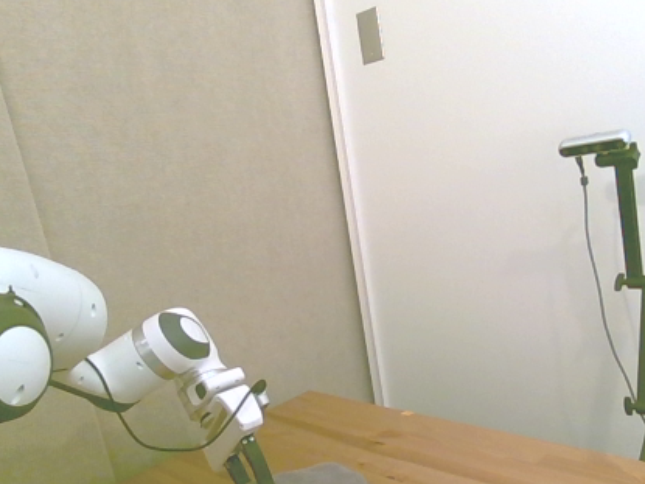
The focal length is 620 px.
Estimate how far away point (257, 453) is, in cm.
92.4
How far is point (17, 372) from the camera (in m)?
0.518
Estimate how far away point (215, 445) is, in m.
0.987
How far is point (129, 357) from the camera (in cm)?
88.4
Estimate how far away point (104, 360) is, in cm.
89.0
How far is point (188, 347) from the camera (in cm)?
90.2
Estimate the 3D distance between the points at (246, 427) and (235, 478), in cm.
13.3
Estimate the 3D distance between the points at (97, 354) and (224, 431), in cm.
21.6
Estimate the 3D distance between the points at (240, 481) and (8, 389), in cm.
50.8
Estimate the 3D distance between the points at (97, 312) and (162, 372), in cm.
21.4
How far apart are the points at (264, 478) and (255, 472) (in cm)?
1.7
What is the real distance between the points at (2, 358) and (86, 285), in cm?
20.5
